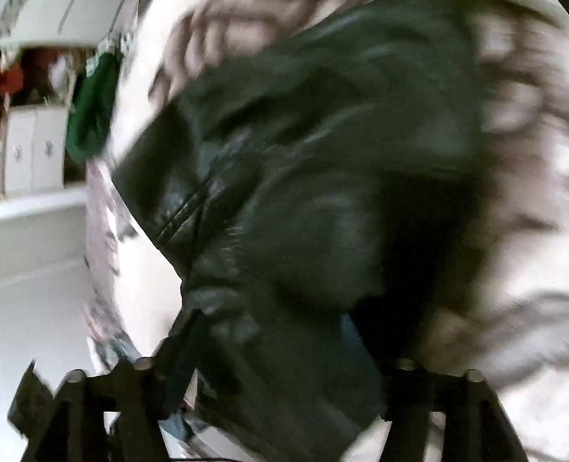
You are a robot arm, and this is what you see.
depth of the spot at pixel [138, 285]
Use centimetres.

46.4 cm

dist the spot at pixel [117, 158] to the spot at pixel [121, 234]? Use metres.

0.186 m

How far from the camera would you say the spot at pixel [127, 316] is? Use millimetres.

557 mm

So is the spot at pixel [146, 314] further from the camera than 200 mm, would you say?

yes

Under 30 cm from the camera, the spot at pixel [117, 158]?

no

